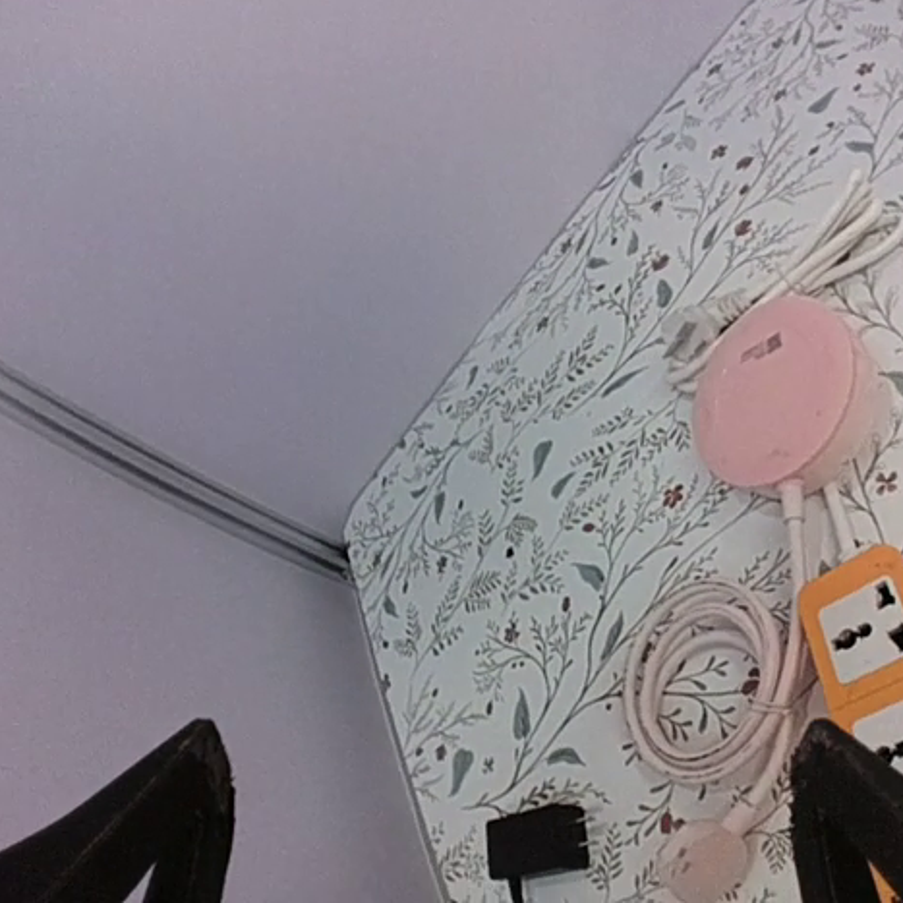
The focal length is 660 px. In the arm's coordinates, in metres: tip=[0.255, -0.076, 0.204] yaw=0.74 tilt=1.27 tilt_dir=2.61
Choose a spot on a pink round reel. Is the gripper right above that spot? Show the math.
Pink round reel: pixel (791, 395)
Where the gripper would land: (870, 808)
Gap right in the image ~ 0.023 m (as if seen from straight overhead; perspective puts the point's pixel left of the landing spot)
Gap up in the image ~ 0.181 m
Image right, in the arm's axes = (cos(yaw), sin(yaw)) = (cos(0.74), sin(0.74)) = (0.738, 0.674)
Image up, in the arm's axes = (-sin(yaw), cos(yaw)) = (-0.674, 0.738)
Move = gap right * image right + gap up * image up = 0.023 * (0.738, 0.674) + 0.181 * (-0.674, 0.738) = (-0.105, 0.149) m
New position = tip + move = (0.255, -0.076) + (-0.105, 0.149) = (0.150, 0.073) m
Length of the move = sqrt((-0.105)**2 + 0.149**2) = 0.182 m
Lined up (within 0.02 m)? 0.182 >= 0.02, so no
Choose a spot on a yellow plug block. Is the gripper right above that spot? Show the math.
Yellow plug block: pixel (894, 695)
Where the gripper would land: (870, 808)
Gap right in the image ~ 0.025 m
Gap up in the image ~ 0.037 m
Image right, in the arm's axes = (cos(yaw), sin(yaw)) = (cos(0.74), sin(0.74)) = (0.738, 0.674)
Image up, in the arm's axes = (-sin(yaw), cos(yaw)) = (-0.674, 0.738)
Move = gap right * image right + gap up * image up = 0.025 * (0.738, 0.674) + 0.037 * (-0.674, 0.738) = (-0.006, 0.044) m
New position = tip + move = (0.255, -0.076) + (-0.006, 0.044) = (0.249, -0.032) m
Length of the move = sqrt((-0.006)**2 + 0.044**2) = 0.044 m
Lined up (within 0.02 m)? 0.044 >= 0.02, so no
